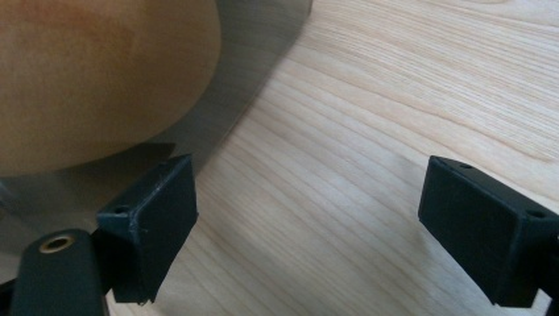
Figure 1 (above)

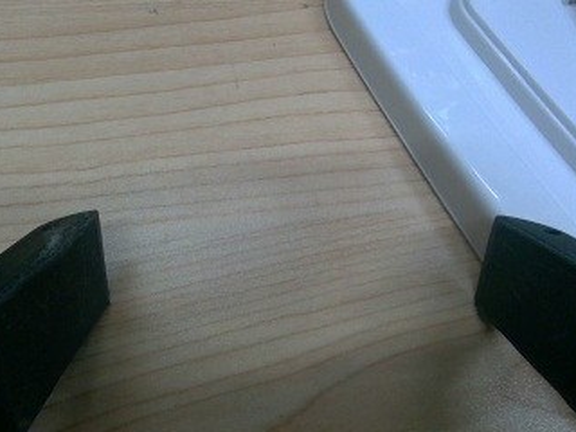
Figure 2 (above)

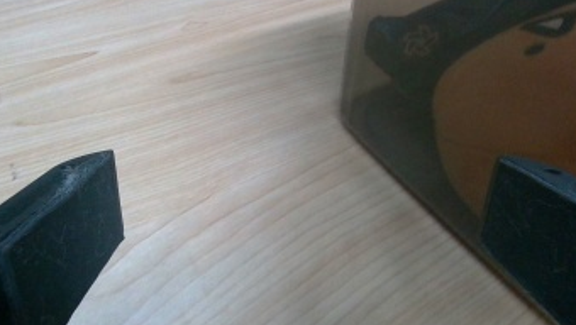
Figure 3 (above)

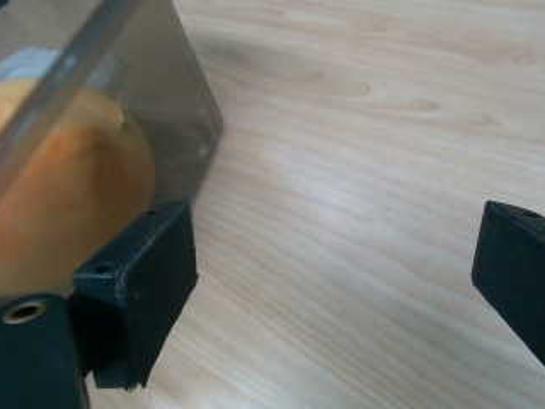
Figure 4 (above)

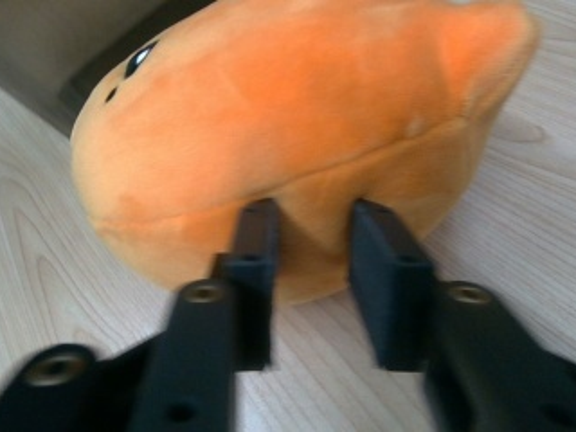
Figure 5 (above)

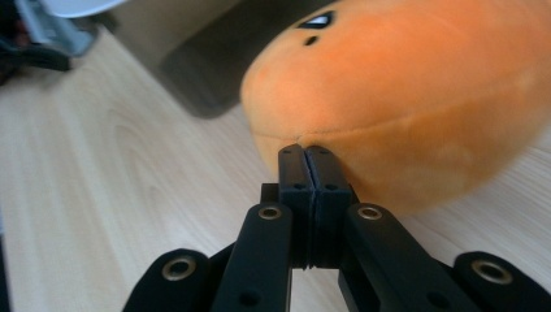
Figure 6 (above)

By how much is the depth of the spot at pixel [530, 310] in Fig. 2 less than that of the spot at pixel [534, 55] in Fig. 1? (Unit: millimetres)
65 mm.
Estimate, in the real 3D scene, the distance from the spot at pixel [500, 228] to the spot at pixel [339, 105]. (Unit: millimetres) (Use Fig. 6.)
118 mm.
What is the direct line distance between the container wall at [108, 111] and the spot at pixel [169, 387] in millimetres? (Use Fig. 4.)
149 mm.
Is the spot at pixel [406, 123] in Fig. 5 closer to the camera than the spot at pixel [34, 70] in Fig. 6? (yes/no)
Yes.
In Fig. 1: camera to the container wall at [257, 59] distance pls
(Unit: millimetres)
154 mm.
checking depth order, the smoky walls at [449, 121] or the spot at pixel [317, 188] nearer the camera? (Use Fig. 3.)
The smoky walls at [449, 121].
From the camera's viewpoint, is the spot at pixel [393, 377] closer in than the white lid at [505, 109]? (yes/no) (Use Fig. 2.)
Yes.
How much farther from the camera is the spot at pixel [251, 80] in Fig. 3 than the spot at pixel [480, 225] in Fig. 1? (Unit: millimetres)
170 mm.
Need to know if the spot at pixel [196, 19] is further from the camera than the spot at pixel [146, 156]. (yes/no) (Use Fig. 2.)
Yes.
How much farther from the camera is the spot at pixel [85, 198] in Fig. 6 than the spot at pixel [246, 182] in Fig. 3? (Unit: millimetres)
49 mm.
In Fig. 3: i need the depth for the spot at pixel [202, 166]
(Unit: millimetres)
192 mm.
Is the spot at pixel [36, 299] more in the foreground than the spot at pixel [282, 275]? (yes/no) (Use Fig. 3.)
Yes.
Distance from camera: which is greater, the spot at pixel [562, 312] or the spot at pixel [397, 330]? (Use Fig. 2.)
The spot at pixel [397, 330].
